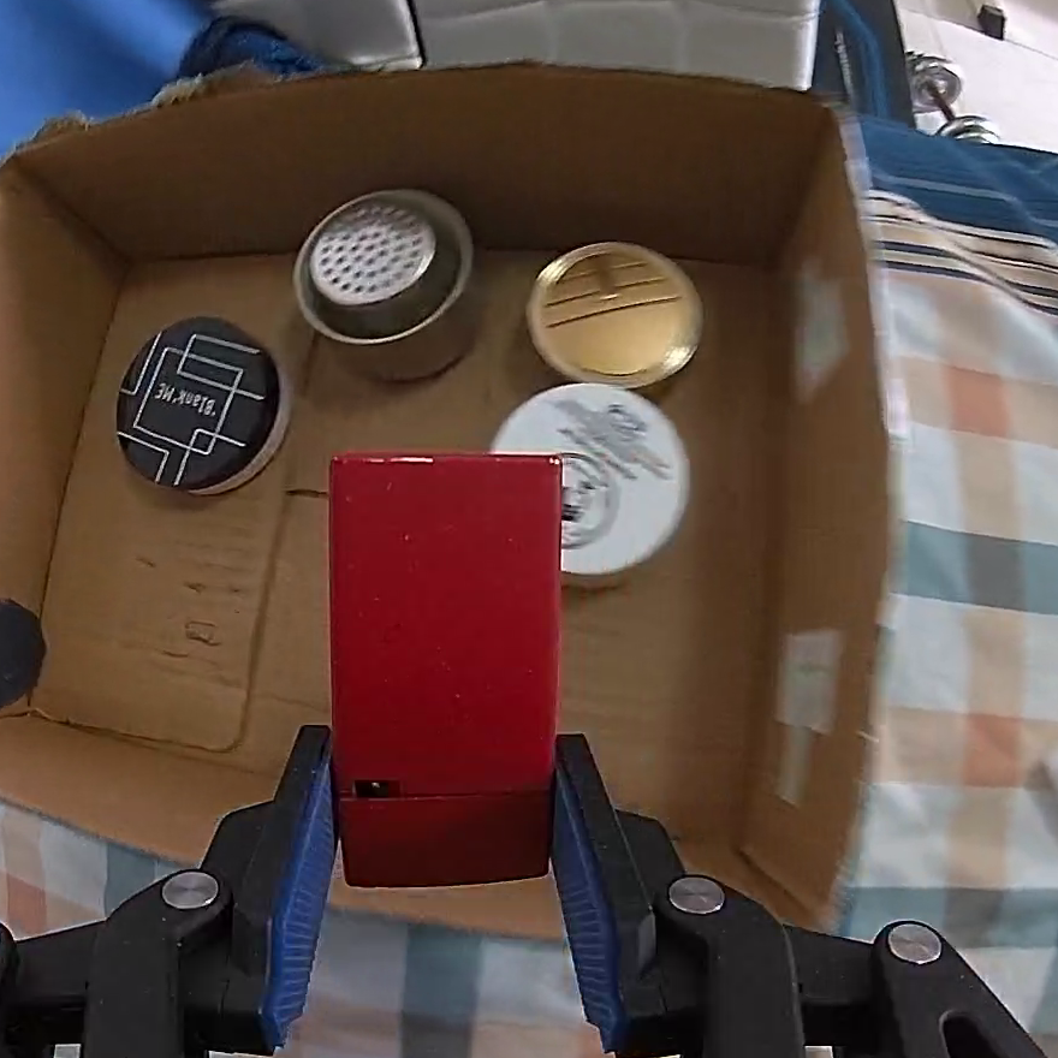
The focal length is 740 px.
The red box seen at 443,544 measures 3.1 cm across.
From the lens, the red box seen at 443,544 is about 9.7 cm away.
